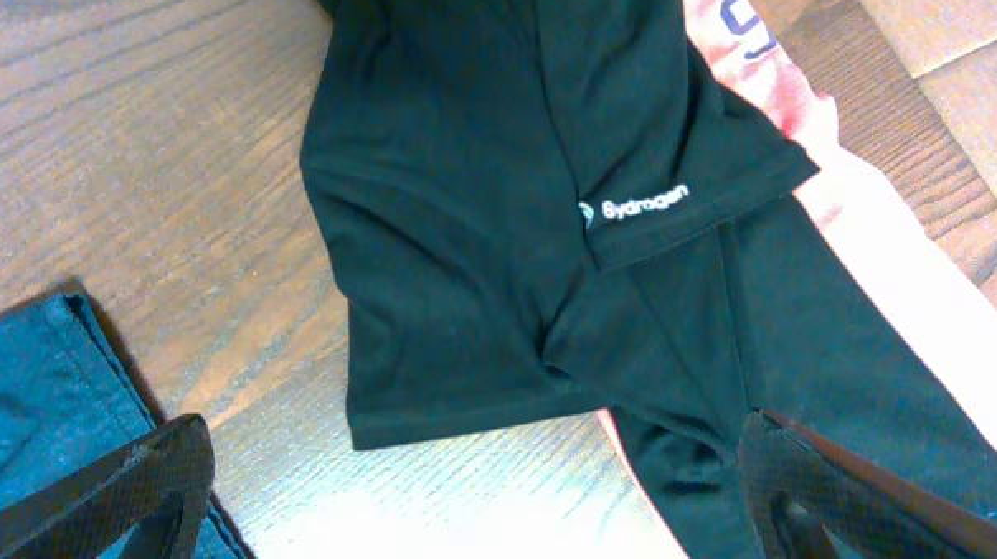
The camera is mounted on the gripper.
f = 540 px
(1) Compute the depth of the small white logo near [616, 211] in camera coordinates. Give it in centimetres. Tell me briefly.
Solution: Somewhere near 30.2 cm.
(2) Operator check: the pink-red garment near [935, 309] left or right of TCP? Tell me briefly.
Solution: Right, I think.
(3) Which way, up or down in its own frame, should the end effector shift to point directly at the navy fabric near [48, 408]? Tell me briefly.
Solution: It's down in the gripper's frame.
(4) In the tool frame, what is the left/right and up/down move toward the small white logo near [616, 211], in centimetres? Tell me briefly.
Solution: You'd move 8.1 cm right and 2.9 cm down.
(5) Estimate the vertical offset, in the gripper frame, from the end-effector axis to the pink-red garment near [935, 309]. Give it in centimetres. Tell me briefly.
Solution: It's 9.5 cm down.
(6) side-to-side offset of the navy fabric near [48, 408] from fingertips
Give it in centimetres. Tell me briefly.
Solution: About 22.6 cm left.
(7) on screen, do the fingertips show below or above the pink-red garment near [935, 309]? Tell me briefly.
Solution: In the photo, the fingertips are below the pink-red garment near [935, 309].
